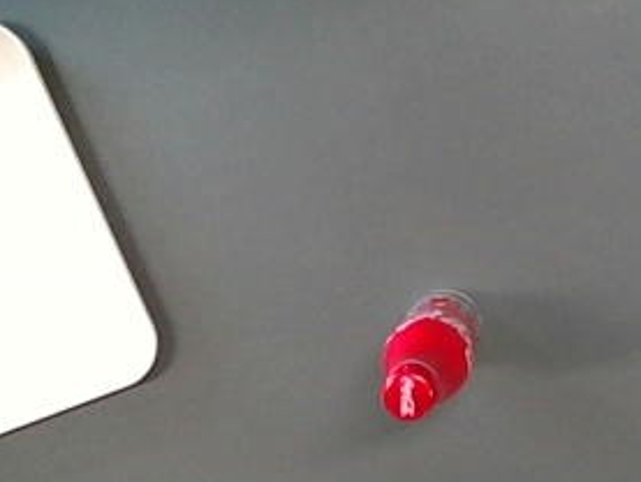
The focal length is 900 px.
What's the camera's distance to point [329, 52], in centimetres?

62.0 cm

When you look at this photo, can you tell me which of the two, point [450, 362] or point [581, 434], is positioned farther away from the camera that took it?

point [581, 434]

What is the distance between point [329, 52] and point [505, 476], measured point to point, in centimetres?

31.7 cm

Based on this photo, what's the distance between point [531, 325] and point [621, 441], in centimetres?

10.6 cm

